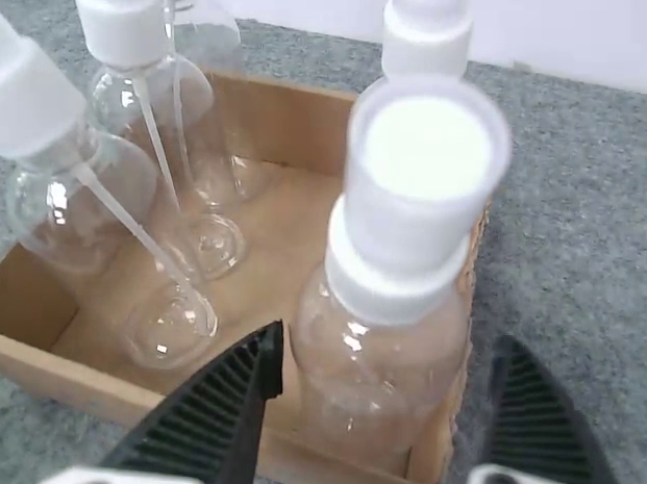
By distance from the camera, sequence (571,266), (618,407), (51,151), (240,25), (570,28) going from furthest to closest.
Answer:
(240,25) → (570,28) → (571,266) → (618,407) → (51,151)

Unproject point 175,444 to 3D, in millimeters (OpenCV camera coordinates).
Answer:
(-27, 37, 86)

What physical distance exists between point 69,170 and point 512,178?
0.231 m

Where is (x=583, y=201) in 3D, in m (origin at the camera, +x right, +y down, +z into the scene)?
(0.147, -0.023, 0.263)

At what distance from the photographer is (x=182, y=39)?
0.630ft

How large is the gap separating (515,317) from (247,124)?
0.163 meters

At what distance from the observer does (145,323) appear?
8.22 inches

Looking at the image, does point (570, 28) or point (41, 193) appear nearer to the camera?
point (41, 193)

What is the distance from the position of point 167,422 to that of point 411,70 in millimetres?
106

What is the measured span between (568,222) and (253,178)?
0.172 metres

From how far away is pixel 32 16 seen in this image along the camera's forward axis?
40.8 cm

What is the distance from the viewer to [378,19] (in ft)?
1.130

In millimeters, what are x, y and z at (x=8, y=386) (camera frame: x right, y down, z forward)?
(-123, 57, 185)

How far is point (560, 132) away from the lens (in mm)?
298

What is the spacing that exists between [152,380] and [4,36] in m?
0.135

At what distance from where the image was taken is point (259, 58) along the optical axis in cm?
35.6

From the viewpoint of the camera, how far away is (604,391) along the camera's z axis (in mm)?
188

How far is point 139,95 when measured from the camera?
0.157 metres

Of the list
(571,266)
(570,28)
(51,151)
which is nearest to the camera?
(51,151)

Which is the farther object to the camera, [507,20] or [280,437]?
[507,20]

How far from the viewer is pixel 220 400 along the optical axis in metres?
0.097

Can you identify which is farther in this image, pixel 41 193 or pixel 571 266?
pixel 571 266

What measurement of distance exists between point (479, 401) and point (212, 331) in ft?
0.379
